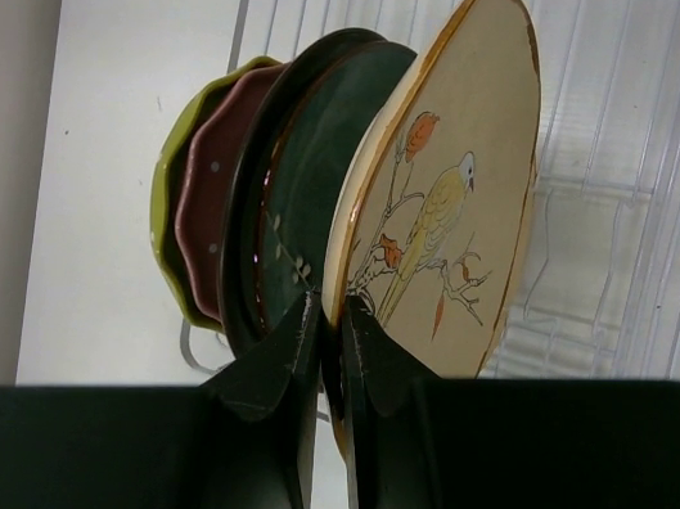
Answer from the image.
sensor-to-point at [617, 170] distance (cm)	35.7
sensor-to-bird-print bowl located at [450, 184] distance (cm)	19.9
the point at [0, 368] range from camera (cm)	69.2
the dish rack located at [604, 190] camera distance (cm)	36.0
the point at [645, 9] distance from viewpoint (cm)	34.7
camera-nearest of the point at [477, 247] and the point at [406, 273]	point at [406, 273]
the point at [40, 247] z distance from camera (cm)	64.2
